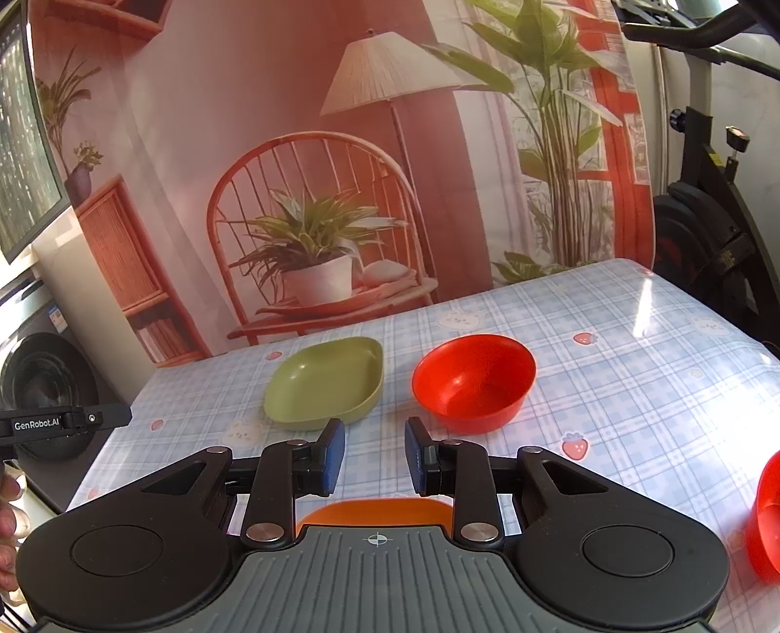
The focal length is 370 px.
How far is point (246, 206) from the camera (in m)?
0.63
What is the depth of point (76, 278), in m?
1.05
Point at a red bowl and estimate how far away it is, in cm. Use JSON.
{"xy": [475, 381], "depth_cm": 38.1}
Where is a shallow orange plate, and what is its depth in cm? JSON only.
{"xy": [361, 512], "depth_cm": 25.4}
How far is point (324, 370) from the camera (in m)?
0.48
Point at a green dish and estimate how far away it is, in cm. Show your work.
Location: (334, 379)
Edges: (265, 396), (383, 373)
Span in the image = √((383 − 265)² + (396 − 373)²) = 120 px
Physical span ≈ 14.8 cm
Distance from the camera = focal length × physical span / span in the image = 370 × 14.8 / 120 = 45.6 cm
